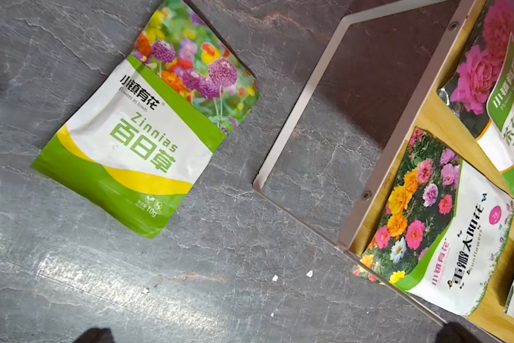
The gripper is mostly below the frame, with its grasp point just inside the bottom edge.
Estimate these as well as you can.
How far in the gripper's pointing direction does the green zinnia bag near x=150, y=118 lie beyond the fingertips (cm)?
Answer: ~21.0 cm
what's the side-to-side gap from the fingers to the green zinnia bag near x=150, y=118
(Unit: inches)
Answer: left by 4.2 in
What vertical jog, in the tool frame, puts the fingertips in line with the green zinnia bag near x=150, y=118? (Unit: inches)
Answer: down by 0.8 in
